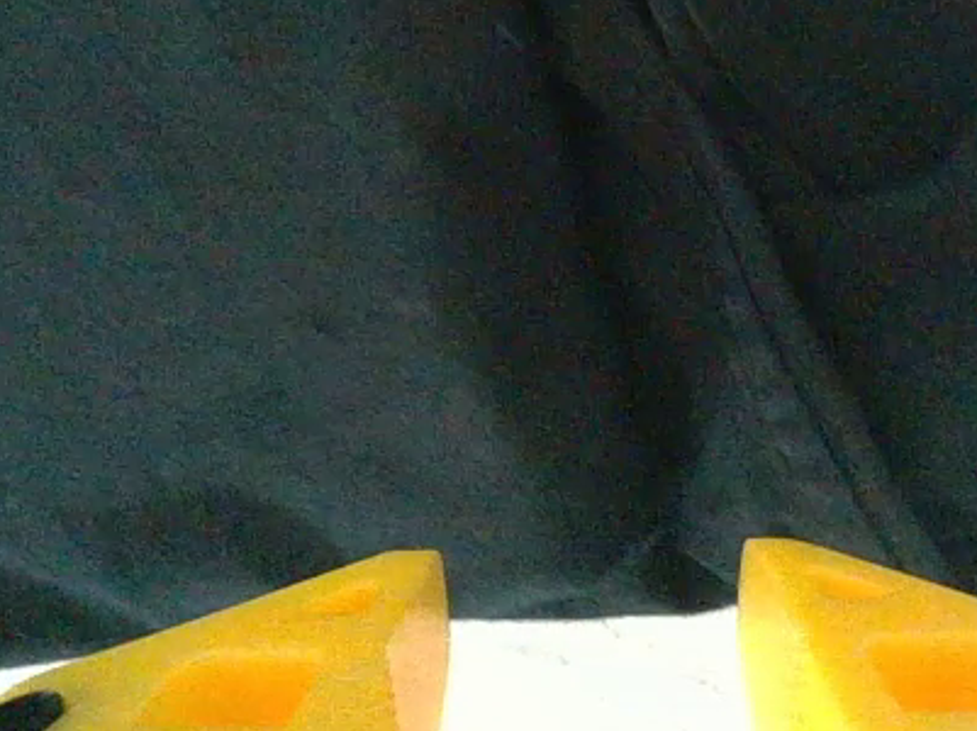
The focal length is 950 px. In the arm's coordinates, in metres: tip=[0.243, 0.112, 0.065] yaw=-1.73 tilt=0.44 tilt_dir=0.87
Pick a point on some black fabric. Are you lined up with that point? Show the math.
Black fabric: pixel (354, 142)
Going straight down, the gripper lands at: (707, 419)
Error right in the image ≈ -0.047 m
Error up in the image ≈ 0.038 m
Image right, in the arm's axes = (cos(yaw), sin(yaw)) = (cos(-1.73), sin(-1.73)) = (-0.159, -0.987)
Image up, in the arm's axes = (-sin(yaw), cos(yaw)) = (0.987, -0.159)
Move = error right × image right + error up × image up = -0.047 × (-0.159, -0.987) + 0.038 × (0.987, -0.159) = (0.045, 0.040) m
New position = tip + move = (0.243, 0.112) + (0.045, 0.040) = (0.288, 0.152) m
Length of the move = √(0.045² + 0.040²) = 0.060 m
Lined up (within 0.02 m)? 0.060 ≥ 0.02, so no
